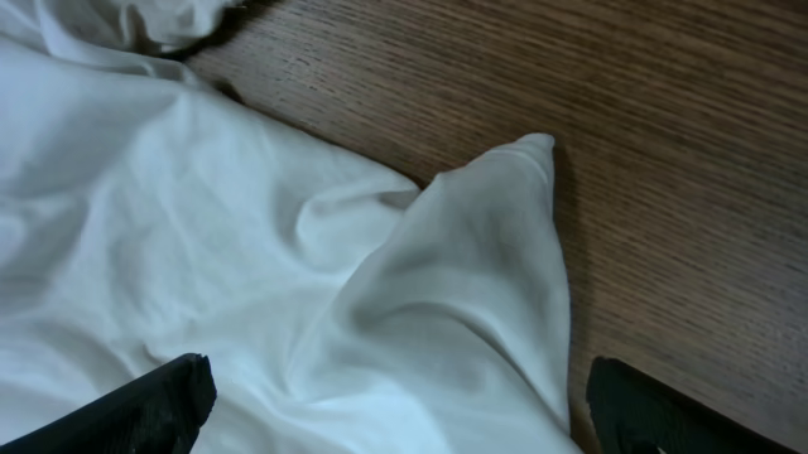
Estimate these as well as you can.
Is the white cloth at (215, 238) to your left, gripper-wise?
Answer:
Yes
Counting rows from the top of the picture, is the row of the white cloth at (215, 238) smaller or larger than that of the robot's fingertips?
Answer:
Smaller
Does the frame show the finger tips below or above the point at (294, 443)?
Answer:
Above
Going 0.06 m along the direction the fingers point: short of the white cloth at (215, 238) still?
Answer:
Yes
